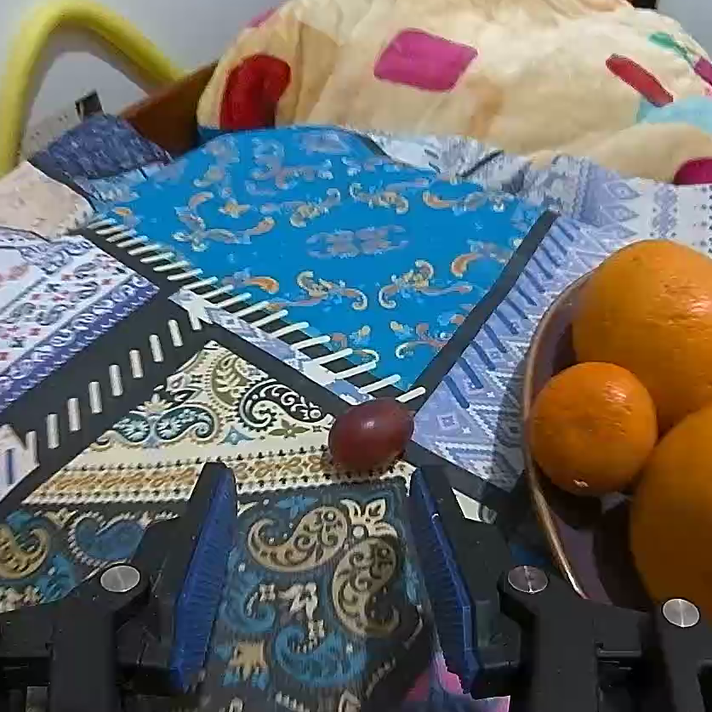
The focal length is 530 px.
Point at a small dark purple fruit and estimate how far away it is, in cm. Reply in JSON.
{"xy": [368, 435], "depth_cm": 14.7}
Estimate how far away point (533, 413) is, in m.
0.125
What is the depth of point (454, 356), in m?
0.182
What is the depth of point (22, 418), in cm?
17.1
